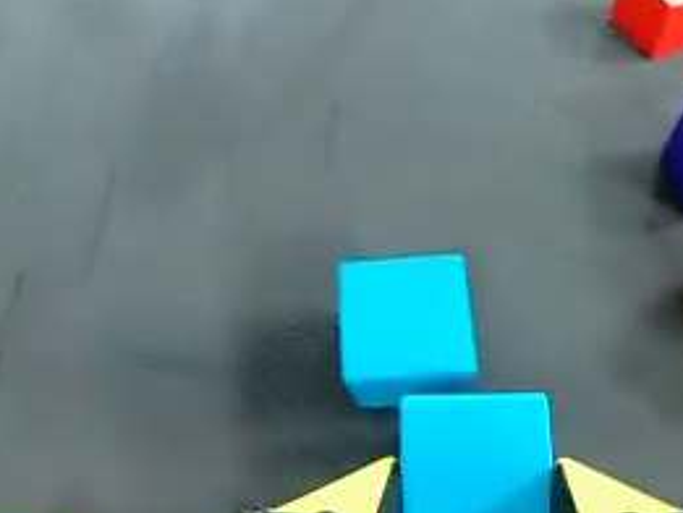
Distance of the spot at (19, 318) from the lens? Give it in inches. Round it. About 7 in.
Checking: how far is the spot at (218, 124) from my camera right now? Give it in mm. That's 207 mm.
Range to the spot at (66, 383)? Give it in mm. The spot at (66, 383) sits about 168 mm away.
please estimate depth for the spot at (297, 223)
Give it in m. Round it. 0.18 m.
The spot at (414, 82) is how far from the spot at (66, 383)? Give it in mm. Somewhere around 166 mm.
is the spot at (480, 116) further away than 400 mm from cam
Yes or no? No.
